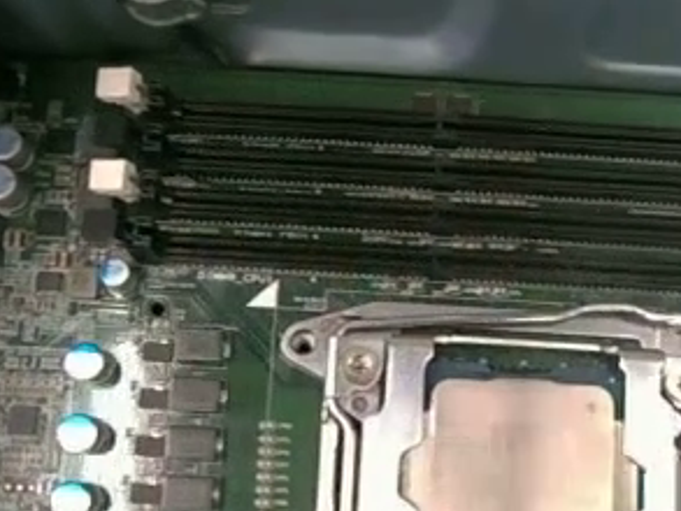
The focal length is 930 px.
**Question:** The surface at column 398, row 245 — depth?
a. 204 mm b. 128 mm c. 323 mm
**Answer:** a.

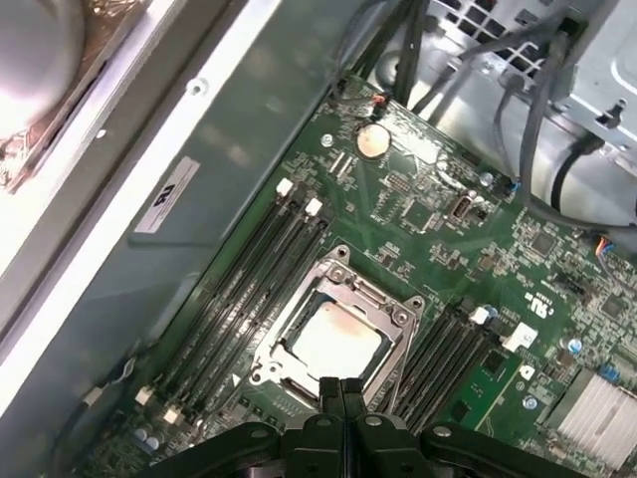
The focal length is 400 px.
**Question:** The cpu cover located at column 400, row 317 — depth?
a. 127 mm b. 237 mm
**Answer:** b.

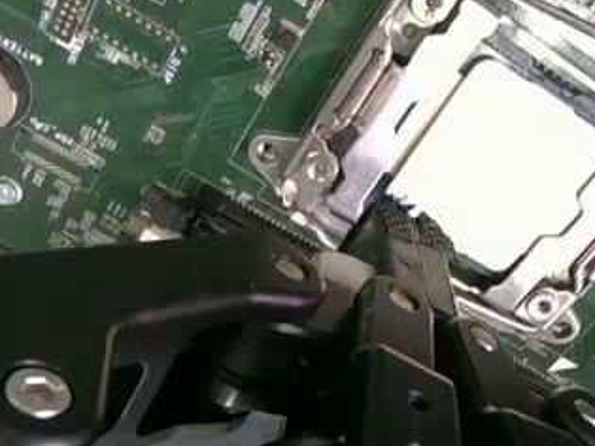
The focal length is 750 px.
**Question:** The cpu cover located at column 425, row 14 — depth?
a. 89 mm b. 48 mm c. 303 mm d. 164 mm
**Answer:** d.

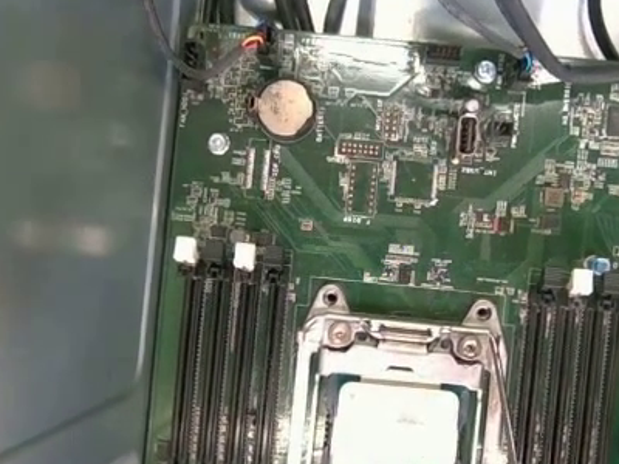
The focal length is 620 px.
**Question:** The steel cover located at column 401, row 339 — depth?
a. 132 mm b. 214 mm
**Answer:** b.

